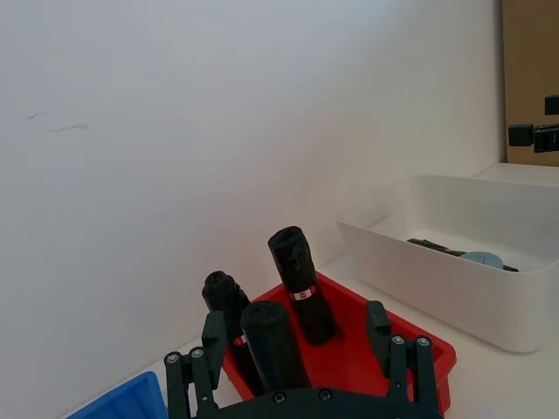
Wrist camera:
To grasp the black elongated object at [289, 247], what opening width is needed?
3.7 cm
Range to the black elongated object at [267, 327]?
27.0 cm
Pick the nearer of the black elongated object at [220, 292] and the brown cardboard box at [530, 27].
the black elongated object
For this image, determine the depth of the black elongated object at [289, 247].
39.2 cm
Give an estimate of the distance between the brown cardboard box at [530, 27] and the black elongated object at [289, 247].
72.3 cm
